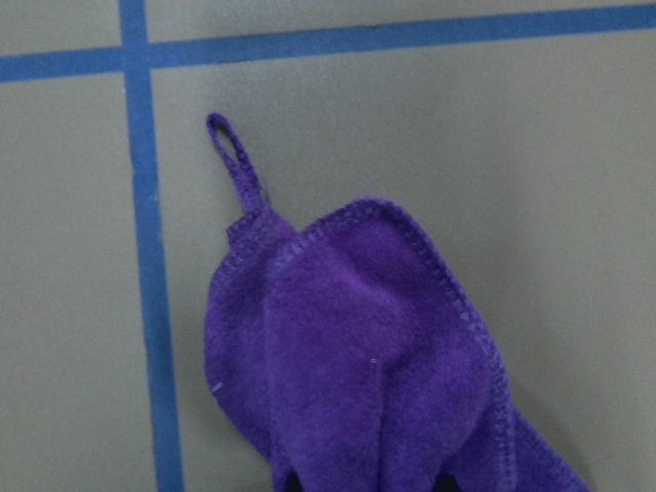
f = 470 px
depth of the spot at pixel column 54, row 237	0.177 meters
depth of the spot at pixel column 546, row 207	0.184 meters
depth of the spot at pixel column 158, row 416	0.176 meters
